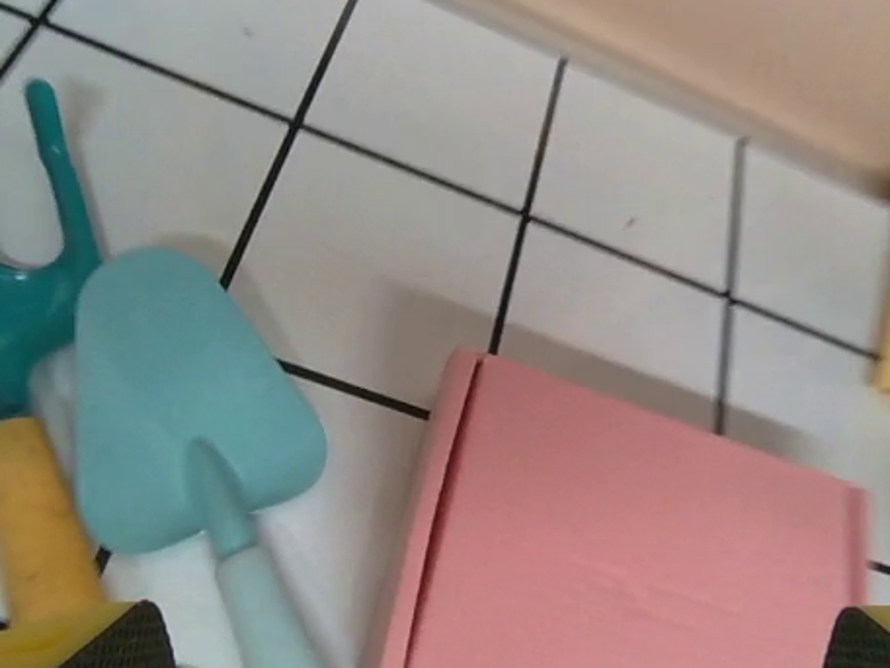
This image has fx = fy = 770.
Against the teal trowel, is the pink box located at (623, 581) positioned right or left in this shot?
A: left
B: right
B
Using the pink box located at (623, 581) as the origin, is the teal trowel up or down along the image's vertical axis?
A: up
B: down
A
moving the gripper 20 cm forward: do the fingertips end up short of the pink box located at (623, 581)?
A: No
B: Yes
A
